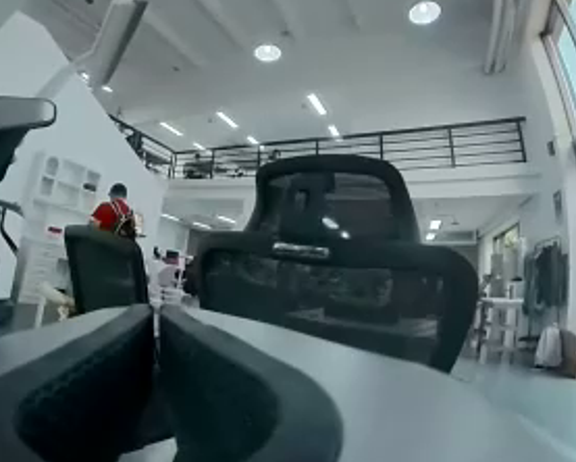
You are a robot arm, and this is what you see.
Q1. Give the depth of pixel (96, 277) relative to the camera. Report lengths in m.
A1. 0.87 metres

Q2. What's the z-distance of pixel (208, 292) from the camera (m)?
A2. 0.69 metres

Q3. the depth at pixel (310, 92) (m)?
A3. 6.40 metres

